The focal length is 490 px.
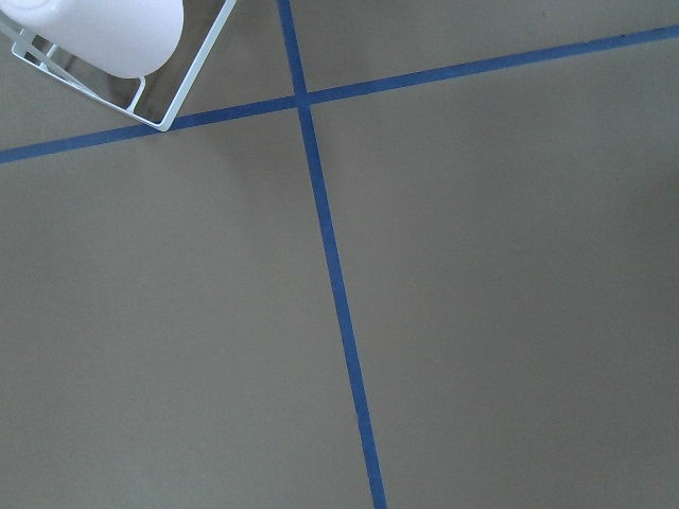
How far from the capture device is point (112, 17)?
10.15 inches

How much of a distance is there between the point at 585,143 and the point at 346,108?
19.3cm

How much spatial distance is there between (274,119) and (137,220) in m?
0.135

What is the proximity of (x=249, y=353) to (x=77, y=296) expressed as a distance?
142 mm

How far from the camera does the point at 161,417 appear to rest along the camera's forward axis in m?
0.384

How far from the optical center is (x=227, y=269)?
38.9cm

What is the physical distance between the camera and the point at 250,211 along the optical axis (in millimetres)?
391

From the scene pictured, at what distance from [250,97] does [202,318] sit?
0.592ft

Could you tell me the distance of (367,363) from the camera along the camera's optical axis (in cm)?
38.8

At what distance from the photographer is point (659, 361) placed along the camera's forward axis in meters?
0.390

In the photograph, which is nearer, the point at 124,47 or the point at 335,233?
the point at 124,47

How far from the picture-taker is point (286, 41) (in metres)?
0.396

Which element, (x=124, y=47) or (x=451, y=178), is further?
(x=451, y=178)

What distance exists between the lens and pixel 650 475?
0.387 m

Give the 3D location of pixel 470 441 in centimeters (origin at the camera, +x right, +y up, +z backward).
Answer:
(10.2, -14.4, -38.6)

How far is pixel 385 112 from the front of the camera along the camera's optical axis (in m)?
0.395

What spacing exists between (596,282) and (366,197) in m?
0.195

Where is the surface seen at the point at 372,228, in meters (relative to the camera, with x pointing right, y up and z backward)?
(0.026, 0.023, -0.392)

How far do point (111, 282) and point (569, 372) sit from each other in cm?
36.7

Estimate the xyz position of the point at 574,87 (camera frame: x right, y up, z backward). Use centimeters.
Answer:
(18.9, 13.7, -39.7)
